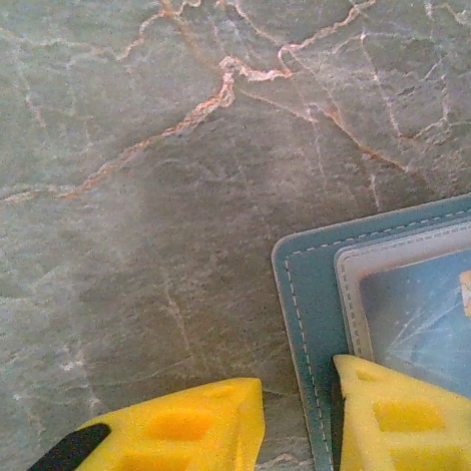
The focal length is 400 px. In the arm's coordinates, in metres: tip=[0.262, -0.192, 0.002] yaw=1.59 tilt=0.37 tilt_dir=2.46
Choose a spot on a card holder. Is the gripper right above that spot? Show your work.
Card holder: pixel (306, 292)
Going straight down, the gripper lands at: (290, 377)
Gap right in the image ≈ 0.003 m
Gap up in the image ≈ 0.021 m
Image right, in the arm's axes = (cos(yaw), sin(yaw)) = (cos(1.59), sin(1.59)) = (-0.019, 1.000)
Image up, in the arm's axes = (-sin(yaw), cos(yaw)) = (-1.000, -0.019)
Move = gap right × image right + gap up × image up = 0.003 × (-0.019, 1.000) + 0.021 × (-1.000, -0.019) = (-0.021, 0.003) m
Goal = tip + move = (0.262, -0.192) + (-0.021, 0.003) = (0.241, -0.189) m
Distance to move = √((-0.021)² + 0.003²) = 0.021 m
Lined up (within 0.02 m)? 0.021 ≥ 0.02, so no
